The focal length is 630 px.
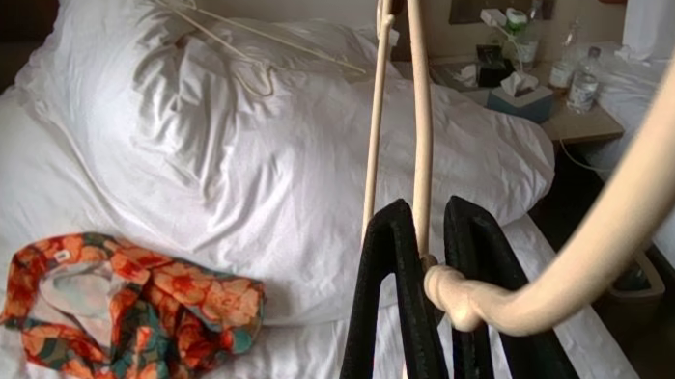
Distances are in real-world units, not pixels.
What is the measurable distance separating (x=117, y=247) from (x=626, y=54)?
170.4cm

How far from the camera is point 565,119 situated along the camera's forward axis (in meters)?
1.870

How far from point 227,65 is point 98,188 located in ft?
1.006

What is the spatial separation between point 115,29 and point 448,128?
591 millimetres

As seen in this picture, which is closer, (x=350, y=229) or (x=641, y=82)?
(x=350, y=229)

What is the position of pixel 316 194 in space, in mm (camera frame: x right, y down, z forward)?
(-33, 12, 1027)

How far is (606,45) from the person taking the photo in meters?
2.150

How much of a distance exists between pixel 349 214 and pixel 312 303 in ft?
0.532

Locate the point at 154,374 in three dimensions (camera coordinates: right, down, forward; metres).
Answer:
(-0.275, 0.281, 0.932)

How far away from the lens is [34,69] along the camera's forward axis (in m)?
1.210

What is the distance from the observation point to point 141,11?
1.045 m

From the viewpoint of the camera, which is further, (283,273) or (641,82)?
(641,82)

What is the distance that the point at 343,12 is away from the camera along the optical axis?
1618mm

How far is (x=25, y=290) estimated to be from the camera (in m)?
1.082

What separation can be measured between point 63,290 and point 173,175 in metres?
0.281

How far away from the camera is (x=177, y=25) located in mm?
1071

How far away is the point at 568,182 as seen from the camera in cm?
199.4

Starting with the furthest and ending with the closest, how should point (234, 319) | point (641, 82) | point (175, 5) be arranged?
1. point (641, 82)
2. point (175, 5)
3. point (234, 319)

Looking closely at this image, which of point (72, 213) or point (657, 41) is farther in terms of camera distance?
point (657, 41)

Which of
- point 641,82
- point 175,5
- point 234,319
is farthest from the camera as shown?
point 641,82

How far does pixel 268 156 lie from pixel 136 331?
339 mm

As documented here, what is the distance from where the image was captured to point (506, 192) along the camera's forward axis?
1.199 meters

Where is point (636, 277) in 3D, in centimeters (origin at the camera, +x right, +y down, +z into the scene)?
(79.8, 23.6, 160.3)
